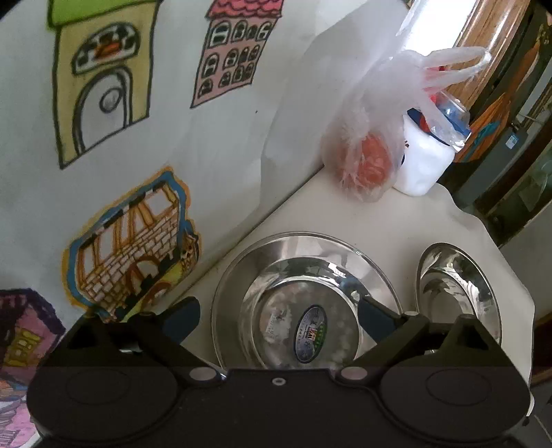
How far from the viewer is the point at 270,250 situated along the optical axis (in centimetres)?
20.3

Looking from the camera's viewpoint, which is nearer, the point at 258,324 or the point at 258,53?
the point at 258,53

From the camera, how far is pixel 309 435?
1.60 inches

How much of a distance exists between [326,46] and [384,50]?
0.150m

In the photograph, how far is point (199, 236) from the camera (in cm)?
14.8

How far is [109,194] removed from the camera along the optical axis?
74 mm

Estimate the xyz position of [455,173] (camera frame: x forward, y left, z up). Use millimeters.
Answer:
(906, -768, 278)

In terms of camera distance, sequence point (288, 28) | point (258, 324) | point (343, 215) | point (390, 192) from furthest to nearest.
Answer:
1. point (390, 192)
2. point (343, 215)
3. point (258, 324)
4. point (288, 28)

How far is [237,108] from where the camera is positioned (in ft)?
0.349

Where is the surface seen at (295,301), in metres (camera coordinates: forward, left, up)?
(0.207, -0.014, -0.052)

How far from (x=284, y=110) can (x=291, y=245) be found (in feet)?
0.344

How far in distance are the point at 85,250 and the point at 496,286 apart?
0.479 m

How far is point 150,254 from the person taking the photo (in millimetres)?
116

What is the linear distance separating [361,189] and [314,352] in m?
0.192

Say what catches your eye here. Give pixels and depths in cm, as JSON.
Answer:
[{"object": "bench", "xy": [414, 221], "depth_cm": 31.6}, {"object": "stickered steel plate", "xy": [304, 310], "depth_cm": 20.4}]

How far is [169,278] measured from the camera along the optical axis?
0.142 metres

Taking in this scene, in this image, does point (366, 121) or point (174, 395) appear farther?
point (366, 121)

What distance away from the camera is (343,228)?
269mm
